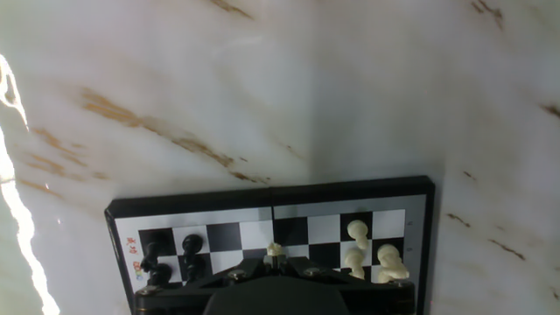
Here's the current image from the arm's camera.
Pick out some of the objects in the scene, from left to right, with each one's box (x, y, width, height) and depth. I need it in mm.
1. chessboard: [106, 177, 327, 130]; 263 mm
2. black chess piece: [141, 242, 23, 30]; 244 mm
3. black chess piece: [148, 263, 24, 23]; 264 mm
4. black chess piece: [182, 234, 21, 32]; 257 mm
5. black chess piece: [186, 256, 20, 27]; 267 mm

